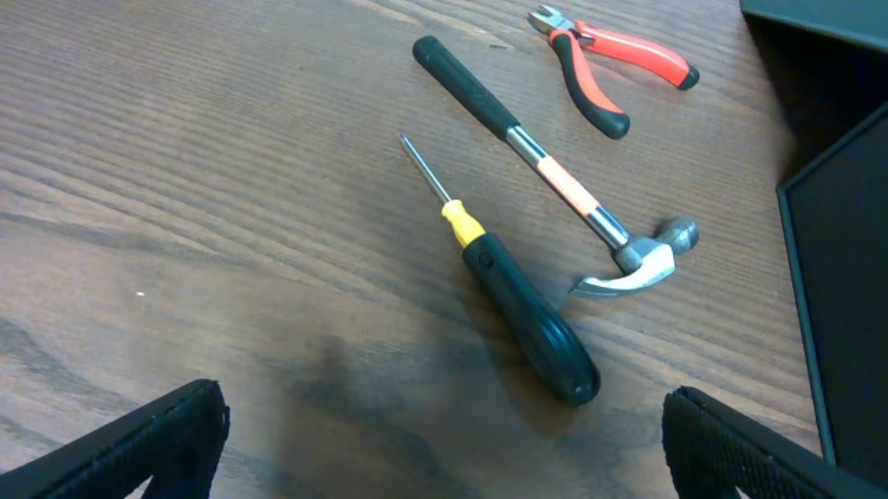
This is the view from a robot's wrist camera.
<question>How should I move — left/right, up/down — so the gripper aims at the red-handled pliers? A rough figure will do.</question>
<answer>Move 8 cm right and 7 cm up.</answer>
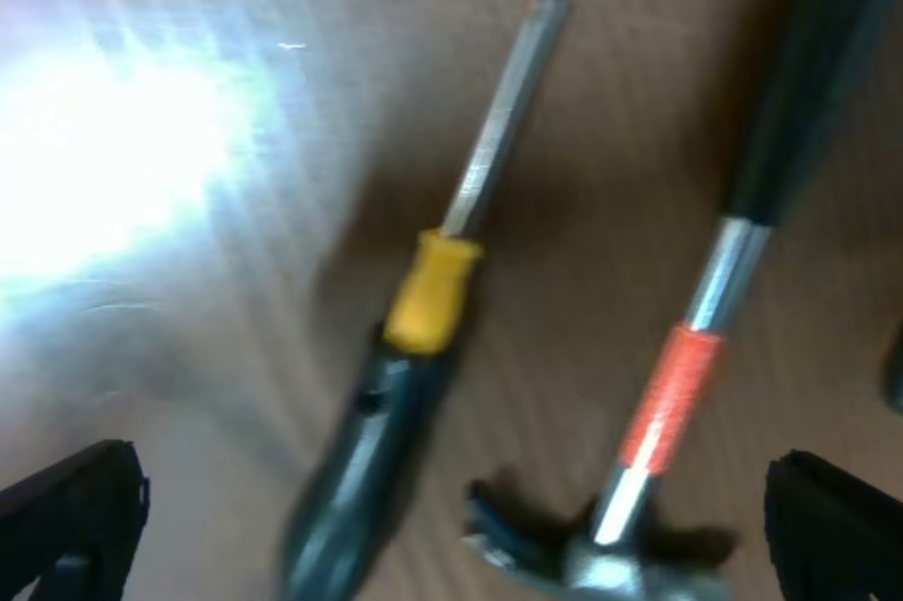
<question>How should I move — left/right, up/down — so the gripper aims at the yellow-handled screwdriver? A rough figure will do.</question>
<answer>Move 2 cm left and 4 cm down.</answer>
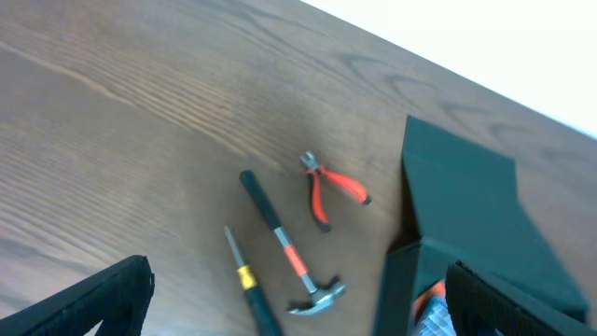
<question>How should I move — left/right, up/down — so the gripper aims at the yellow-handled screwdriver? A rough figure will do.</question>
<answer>Move 4 cm left and 19 cm down.</answer>
